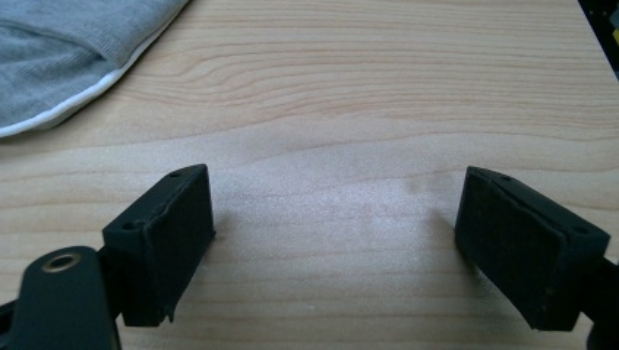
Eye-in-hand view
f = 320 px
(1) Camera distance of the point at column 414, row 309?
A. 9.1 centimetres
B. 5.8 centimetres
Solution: A
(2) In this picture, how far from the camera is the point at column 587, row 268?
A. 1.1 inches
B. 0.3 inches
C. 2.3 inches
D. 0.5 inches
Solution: C
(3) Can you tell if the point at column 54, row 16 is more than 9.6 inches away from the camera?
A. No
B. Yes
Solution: A
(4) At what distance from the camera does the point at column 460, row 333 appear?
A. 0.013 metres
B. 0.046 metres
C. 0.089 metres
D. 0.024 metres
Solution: C
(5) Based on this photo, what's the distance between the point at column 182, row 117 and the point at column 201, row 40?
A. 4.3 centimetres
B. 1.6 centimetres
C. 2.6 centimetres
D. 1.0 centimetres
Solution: A
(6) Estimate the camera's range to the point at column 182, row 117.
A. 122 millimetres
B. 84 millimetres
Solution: A
